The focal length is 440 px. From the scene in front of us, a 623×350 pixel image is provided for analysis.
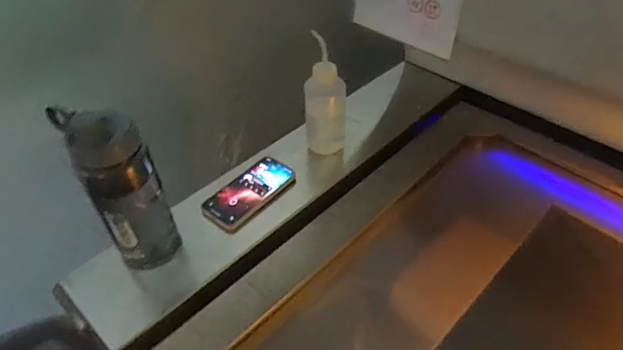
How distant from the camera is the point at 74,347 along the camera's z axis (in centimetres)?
134.7

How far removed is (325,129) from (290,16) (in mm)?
771

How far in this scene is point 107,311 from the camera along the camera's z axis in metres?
0.64

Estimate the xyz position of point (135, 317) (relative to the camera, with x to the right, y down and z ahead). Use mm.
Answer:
(-255, 208, 656)

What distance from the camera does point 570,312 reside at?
2.162ft

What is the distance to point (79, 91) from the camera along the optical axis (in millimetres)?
1068

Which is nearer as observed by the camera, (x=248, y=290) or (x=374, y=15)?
(x=248, y=290)

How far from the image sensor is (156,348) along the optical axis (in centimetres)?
59.4

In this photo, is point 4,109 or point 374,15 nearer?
point 374,15

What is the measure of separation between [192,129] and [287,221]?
2.505ft

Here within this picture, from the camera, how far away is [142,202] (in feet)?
1.97

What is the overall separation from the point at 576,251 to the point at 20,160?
1280 mm

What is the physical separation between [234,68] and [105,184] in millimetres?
890

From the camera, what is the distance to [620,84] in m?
0.88

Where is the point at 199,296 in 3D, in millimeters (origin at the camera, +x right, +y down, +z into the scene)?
(-159, 173, 637)

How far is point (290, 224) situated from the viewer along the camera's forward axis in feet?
2.38

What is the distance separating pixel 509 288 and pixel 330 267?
29.7 cm

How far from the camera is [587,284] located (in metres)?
0.66

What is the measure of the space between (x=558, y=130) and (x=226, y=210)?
2.547 feet

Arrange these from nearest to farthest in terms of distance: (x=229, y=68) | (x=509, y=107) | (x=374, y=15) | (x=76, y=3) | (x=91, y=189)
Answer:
1. (x=91, y=189)
2. (x=374, y=15)
3. (x=76, y=3)
4. (x=509, y=107)
5. (x=229, y=68)

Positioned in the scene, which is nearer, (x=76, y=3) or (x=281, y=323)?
(x=281, y=323)

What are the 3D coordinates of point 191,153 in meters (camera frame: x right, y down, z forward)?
(-0.367, -0.066, 1.383)

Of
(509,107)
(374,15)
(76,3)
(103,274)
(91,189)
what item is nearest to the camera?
(91,189)
